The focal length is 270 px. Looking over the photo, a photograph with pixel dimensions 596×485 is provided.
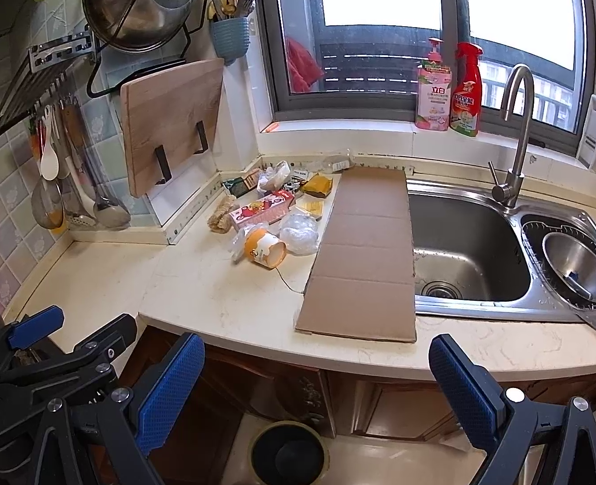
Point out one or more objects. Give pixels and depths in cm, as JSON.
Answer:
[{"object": "tipped orange cup", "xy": [266, 249], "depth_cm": 52.2}, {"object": "cardboard sheet", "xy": [362, 259], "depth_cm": 50.7}, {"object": "pink box", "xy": [262, 210], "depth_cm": 63.7}, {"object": "round bin", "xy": [288, 454], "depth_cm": 85.3}]

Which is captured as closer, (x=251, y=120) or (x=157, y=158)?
(x=157, y=158)

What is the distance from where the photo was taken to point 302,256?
0.549 m

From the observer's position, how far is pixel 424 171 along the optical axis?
0.776 metres

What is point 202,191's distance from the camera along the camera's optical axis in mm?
767

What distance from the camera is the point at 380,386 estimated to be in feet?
1.419

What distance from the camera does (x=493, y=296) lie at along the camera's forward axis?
644mm

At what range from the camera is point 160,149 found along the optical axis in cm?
53.9

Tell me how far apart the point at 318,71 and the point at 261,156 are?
37.4 centimetres

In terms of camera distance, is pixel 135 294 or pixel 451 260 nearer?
pixel 135 294

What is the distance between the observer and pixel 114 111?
44.9cm

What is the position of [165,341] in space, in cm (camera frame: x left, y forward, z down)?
(31.1, 56.8, 22.4)

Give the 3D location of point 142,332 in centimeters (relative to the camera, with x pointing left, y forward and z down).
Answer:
(33.2, 50.1, 18.2)

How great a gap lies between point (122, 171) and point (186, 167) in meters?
0.200

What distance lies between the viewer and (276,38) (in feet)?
2.553

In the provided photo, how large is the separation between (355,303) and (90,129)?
693mm

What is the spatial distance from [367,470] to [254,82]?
1.428 m

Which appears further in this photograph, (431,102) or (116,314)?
(431,102)
